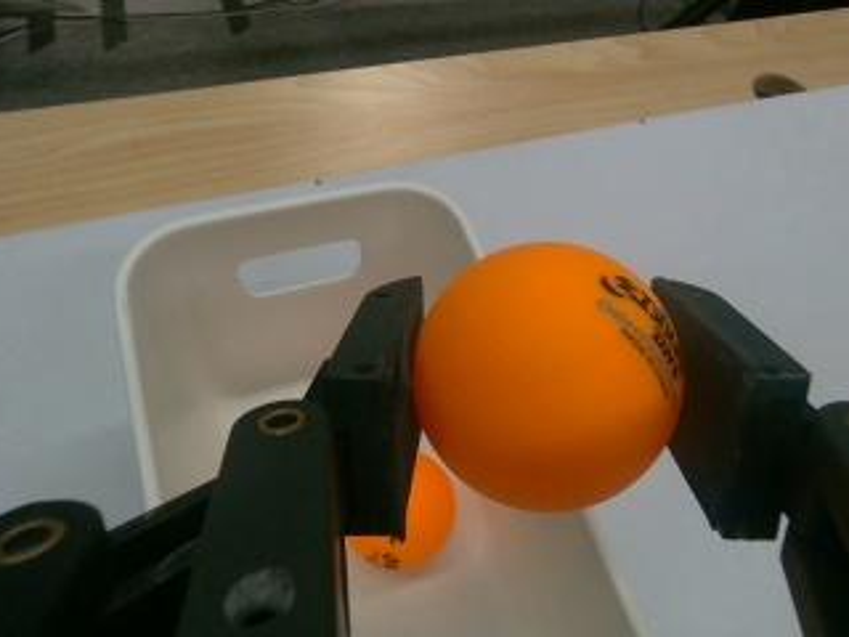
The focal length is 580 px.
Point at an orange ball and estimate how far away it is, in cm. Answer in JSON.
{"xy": [547, 372], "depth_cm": 8.0}
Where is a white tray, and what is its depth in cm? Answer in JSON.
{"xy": [189, 346], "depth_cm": 19.4}
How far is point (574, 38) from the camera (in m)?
1.513
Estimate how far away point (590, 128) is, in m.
0.379
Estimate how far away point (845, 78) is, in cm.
45.3
